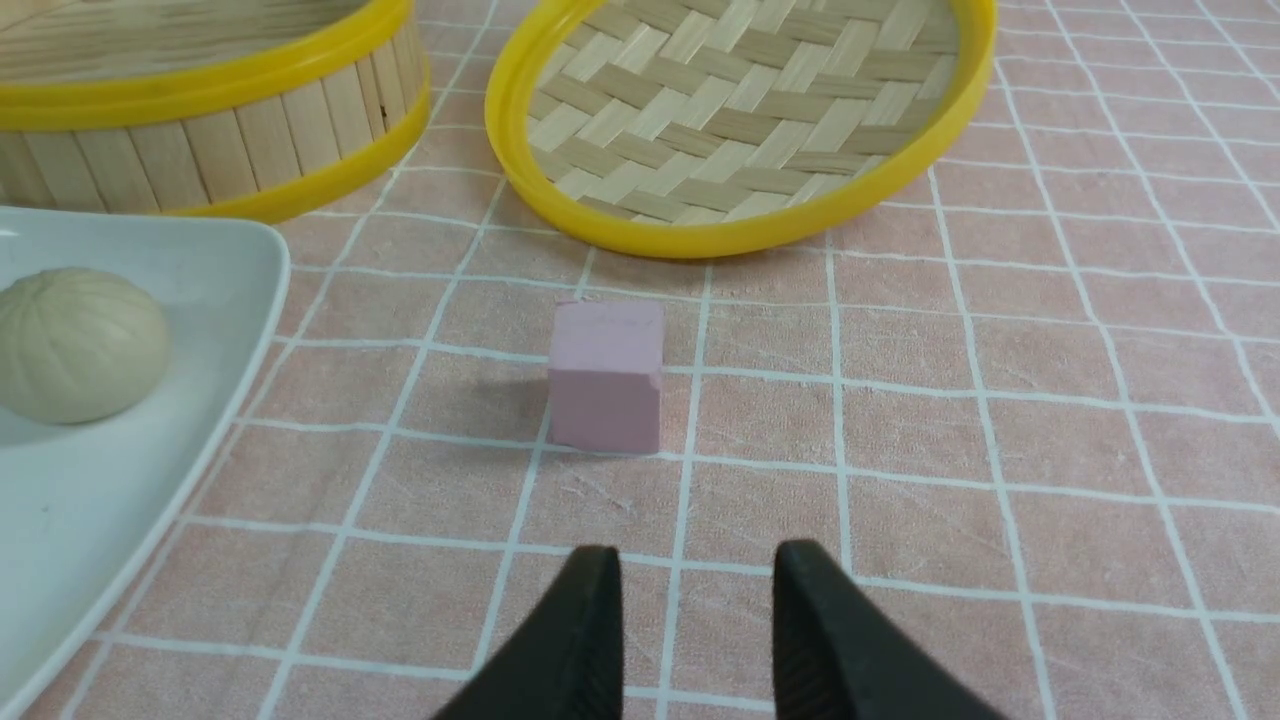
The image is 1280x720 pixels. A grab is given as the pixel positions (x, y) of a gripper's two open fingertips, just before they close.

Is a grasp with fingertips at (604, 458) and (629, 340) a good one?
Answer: Yes

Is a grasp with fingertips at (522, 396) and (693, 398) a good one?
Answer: Yes

